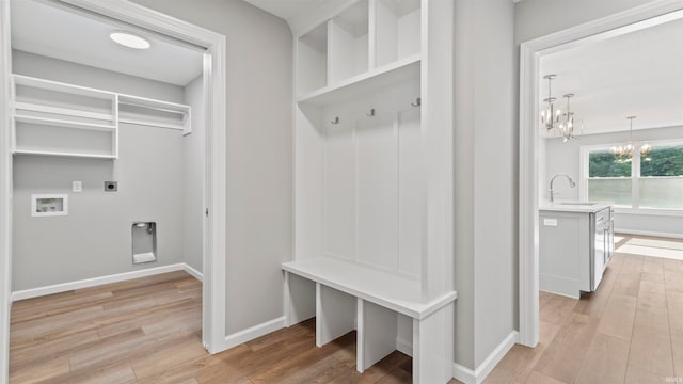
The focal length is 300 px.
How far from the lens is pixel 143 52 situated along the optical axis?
125 inches

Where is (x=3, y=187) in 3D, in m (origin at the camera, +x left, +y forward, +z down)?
(1.54, 1.36, -0.02)

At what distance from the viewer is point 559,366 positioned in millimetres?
1966

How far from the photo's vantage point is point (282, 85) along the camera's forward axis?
2467 mm

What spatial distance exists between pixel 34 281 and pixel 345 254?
3.46m

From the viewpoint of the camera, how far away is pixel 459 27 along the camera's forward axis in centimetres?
184

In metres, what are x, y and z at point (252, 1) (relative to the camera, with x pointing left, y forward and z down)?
(0.66, 2.22, -1.41)

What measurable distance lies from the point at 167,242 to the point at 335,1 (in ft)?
12.1

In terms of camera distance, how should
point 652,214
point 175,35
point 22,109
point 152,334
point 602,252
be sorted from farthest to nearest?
point 652,214, point 602,252, point 22,109, point 152,334, point 175,35

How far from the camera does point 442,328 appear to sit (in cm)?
177

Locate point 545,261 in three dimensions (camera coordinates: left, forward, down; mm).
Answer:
(-2317, 3387, 793)

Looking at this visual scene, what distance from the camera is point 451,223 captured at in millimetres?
1863

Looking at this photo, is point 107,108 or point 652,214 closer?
point 107,108

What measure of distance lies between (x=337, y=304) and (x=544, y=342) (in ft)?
5.22

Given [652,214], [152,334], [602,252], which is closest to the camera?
[152,334]

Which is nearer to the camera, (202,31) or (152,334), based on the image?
(202,31)

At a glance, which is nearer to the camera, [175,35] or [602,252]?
[175,35]

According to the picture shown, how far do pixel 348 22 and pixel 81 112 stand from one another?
310 cm

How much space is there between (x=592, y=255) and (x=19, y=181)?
19.8 feet

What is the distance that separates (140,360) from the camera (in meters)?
2.06

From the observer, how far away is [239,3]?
2.20 m

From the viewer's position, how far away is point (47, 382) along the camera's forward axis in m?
1.84

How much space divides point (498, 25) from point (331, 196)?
1743 millimetres
